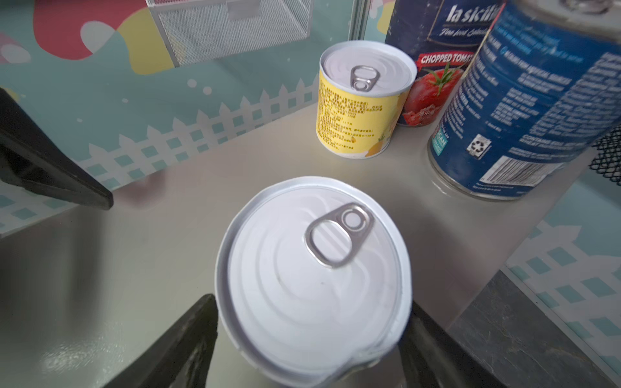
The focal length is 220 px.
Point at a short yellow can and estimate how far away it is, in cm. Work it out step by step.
Location: (367, 73)
Edge pixels: (318, 97), (404, 102)
Size in pixels = √((404 − 318)² + (102 − 97)²) = 86 px
Real size ≈ 6.6 cm
Depth = focal length × real size ÷ size in pixels = 220 × 6.6 ÷ 86 = 16.9 cm
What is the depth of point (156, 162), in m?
0.600
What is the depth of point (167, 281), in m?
0.138
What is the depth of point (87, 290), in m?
0.134
